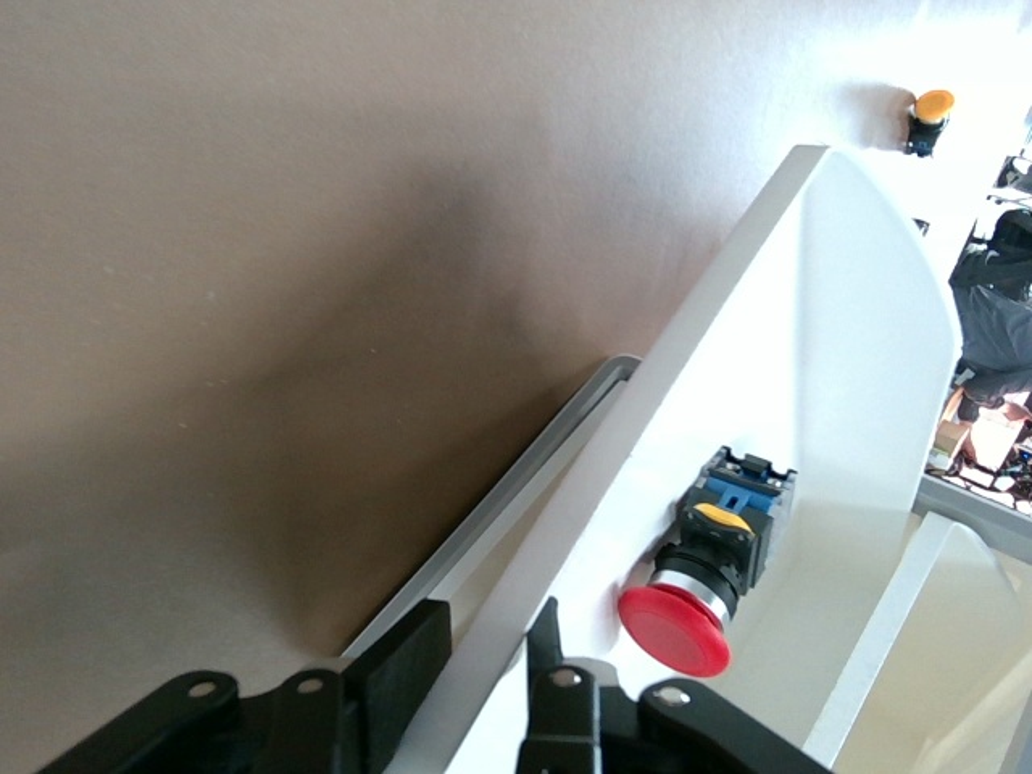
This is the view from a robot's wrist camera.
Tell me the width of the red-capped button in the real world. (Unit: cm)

4 cm.

